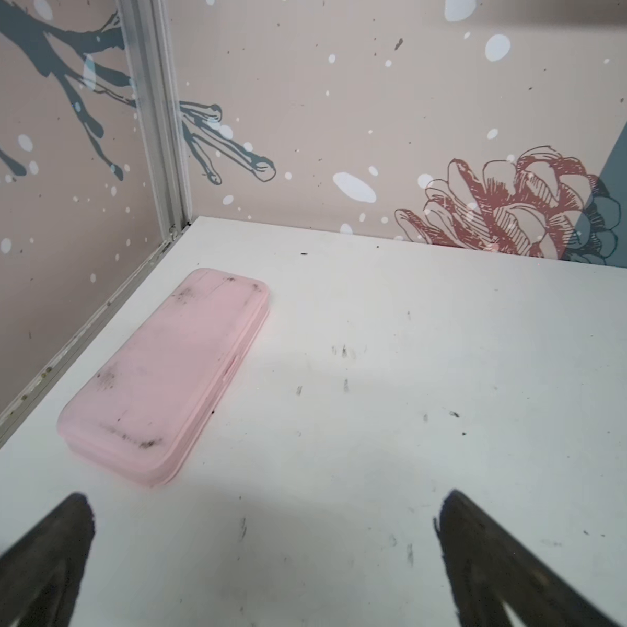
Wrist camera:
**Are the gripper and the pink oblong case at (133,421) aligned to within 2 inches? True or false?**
False

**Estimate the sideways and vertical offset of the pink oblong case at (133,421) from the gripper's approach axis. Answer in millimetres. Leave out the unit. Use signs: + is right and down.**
[-87, 85]

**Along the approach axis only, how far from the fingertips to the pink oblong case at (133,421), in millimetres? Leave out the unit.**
119

